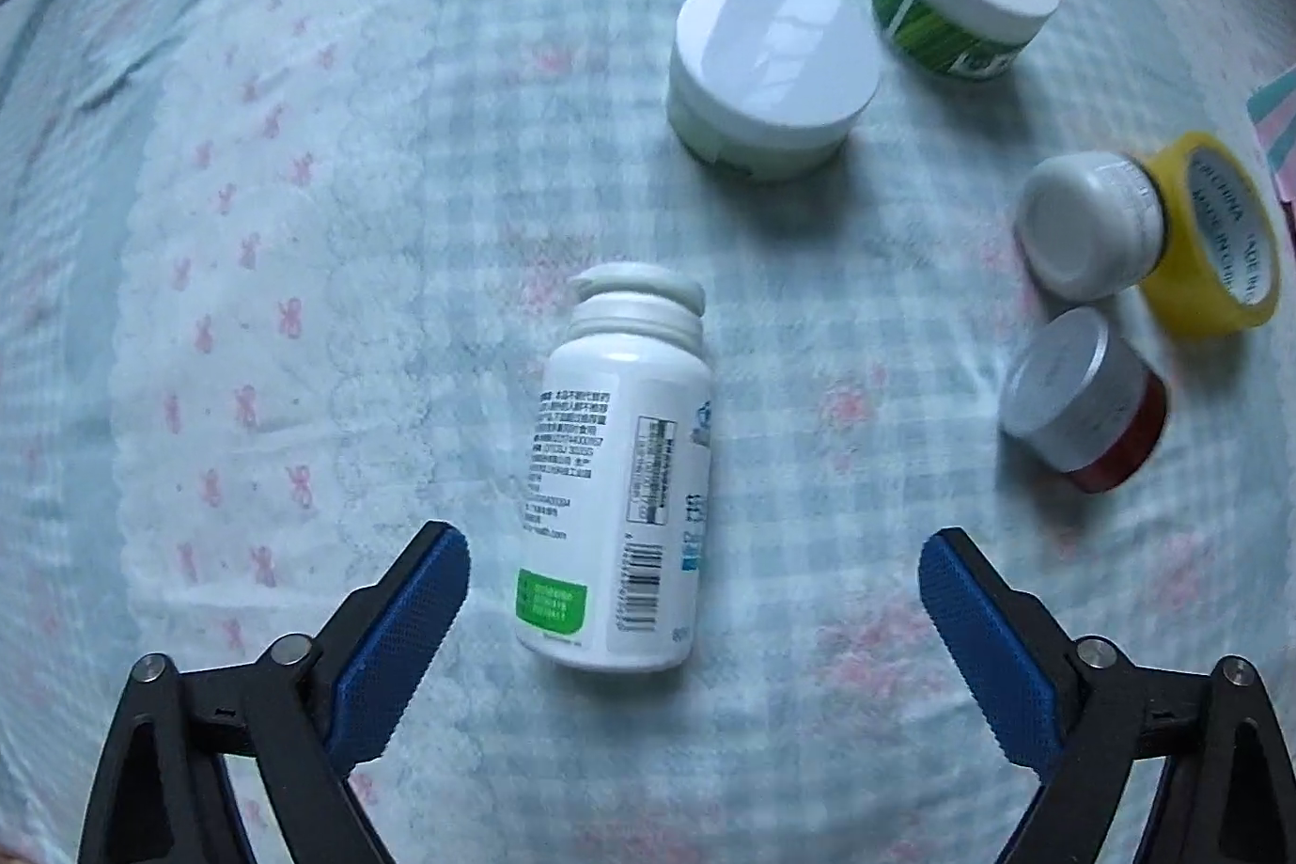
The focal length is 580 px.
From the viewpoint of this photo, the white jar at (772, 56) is 15.7 centimetres away.
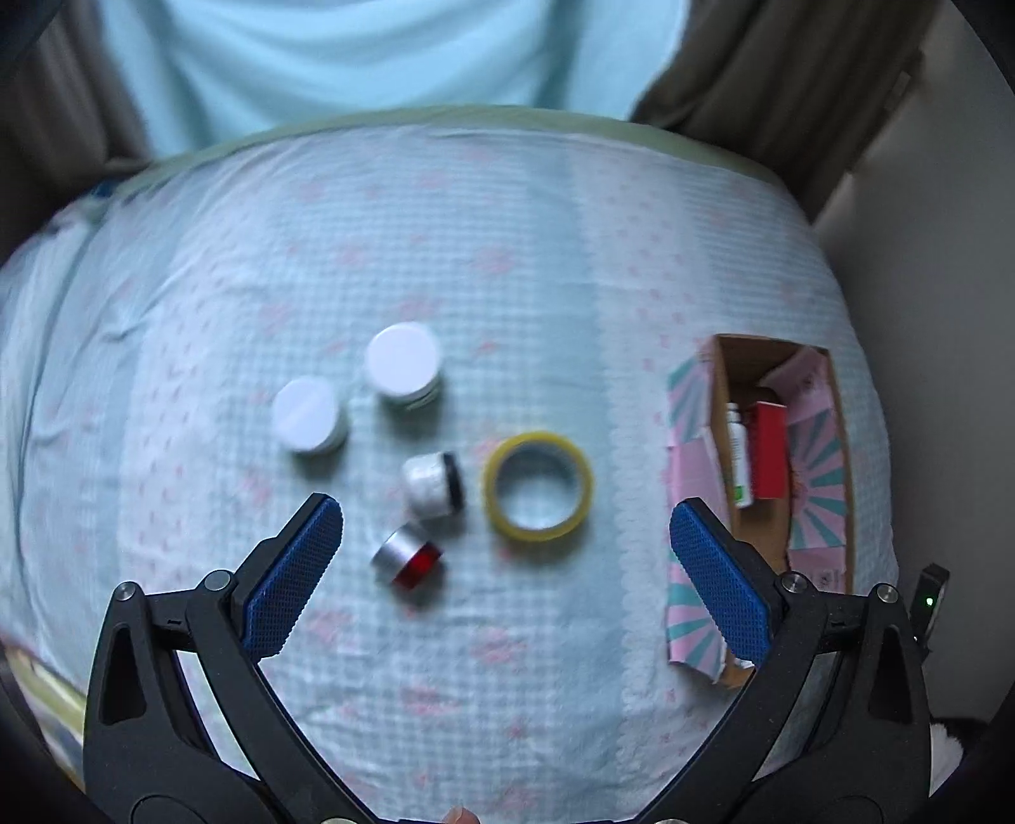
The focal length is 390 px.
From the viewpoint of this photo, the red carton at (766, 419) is 34.5 centimetres away.
